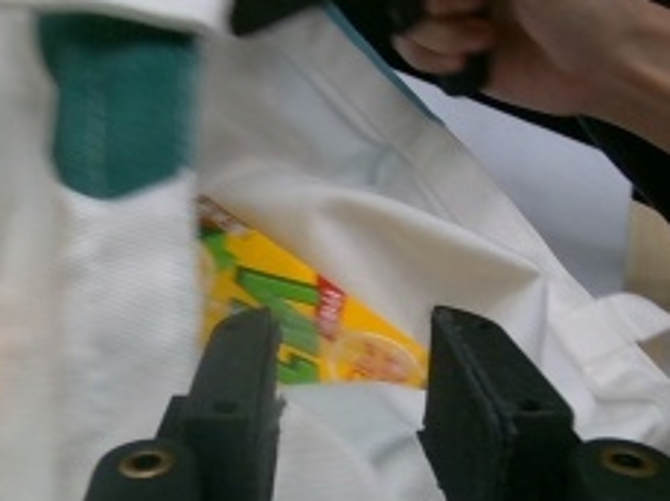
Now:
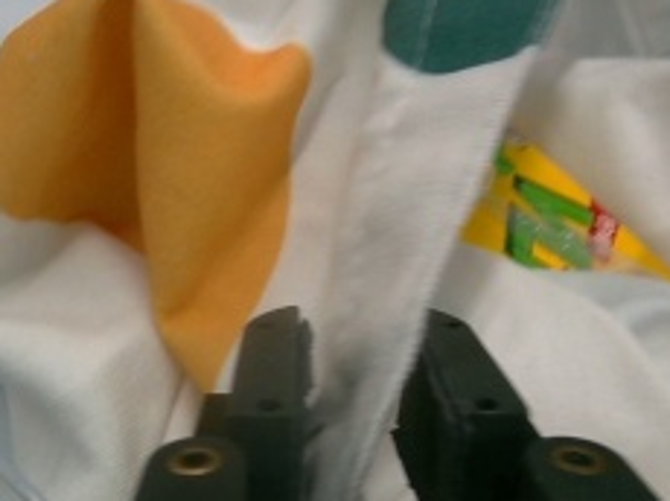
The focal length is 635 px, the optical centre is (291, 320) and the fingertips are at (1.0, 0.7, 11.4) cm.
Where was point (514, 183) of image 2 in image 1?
[236, 274]
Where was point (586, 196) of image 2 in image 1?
[310, 272]
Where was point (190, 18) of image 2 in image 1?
out of view
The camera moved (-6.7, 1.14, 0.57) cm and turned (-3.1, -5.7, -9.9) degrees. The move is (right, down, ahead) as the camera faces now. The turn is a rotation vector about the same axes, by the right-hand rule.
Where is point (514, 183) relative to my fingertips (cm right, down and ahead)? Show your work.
Same point in image 1: (236, 274)
Lens distortion: small
Corrected for the turn = (236, 274) rotated by (3.1, 5.7, 9.9) degrees = (311, 236)
Disparity in x = 311 - 514 = -203 px
Pixels from centre = 311 - 291 = 20 px
Depth = (focal length * move right - pixels from centre * move ahead) / disparity = (635 * (-6.7) - 20 * 0.57) / (-203) = (-4254.5 - 11.4) / (-203) = -4265.9 / (-203) = 21.0 cm
Right of the camera = (x - centre x) * depth / focal length = (514 - 291) * 21.0 / 635 = 7.4 cm
Down from the camera = (y - centre y) * depth / focal length = (183 - 320) * 21.0 / 635 = -4.5 cm
From the fingertips = (right, down, depth) - fingertips = (7.4, -4.5, 21.0) - (1.0, 0.7, 11.4) = (6.4, -5.2, 9.6) cm
Would the fingertips close on that exact spot? no
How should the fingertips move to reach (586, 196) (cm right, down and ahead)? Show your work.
Same point in image 1: (310, 272)
Lens distortion: small
Corrected for the turn = (310, 272) rotated by (3.1, 5.7, 9.9) degrees = (385, 246)
Disparity in x = 385 - 586 = -201 px
Pixels from centre = 385 - 291 = 94 px
Depth = (focal length * move right - pixels from centre * move ahead) / disparity = (635 * (-6.7) - 94 * 0.57) / (-201) = (-4254.5 - 53.58) / (-201) = -4308.08 / (-201) = 21.4 cm
Right of the camera = (x - centre x) * depth / focal length = (586 - 291) * 21.4 / 635 = 9.9 cm
Down from the camera = (y - centre y) * depth / focal length = (196 - 320) * 21.4 / 635 = -4.2 cm
From the fingertips = (right, down, depth) - fingertips = (9.9, -4.2, 21.4) - (1.0, 0.7, 11.4) = (8.9, -4.9, 10.0) cm
Would the fingertips close on that exact spot? no
